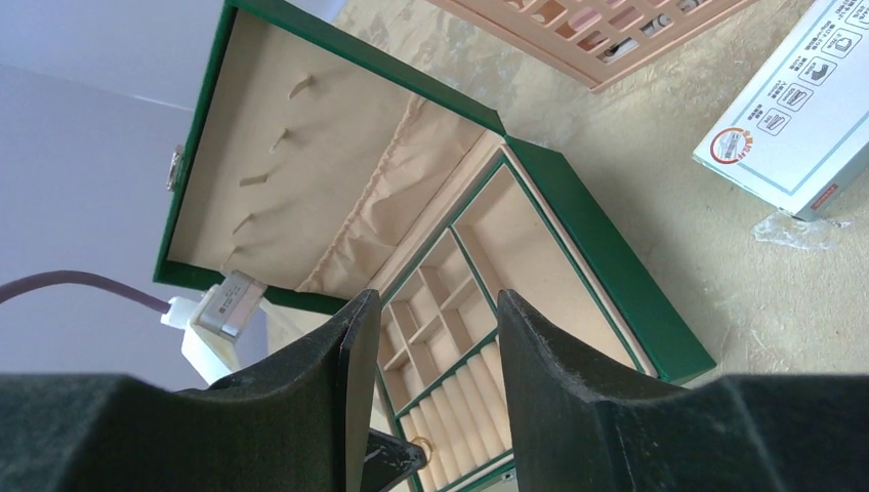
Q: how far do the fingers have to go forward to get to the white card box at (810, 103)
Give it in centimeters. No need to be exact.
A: 8 cm
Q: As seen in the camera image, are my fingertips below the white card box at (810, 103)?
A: yes
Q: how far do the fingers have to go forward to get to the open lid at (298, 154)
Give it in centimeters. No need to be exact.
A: 15 cm
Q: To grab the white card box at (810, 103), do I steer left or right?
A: right
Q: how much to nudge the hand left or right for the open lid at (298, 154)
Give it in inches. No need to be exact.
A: left by 4 in
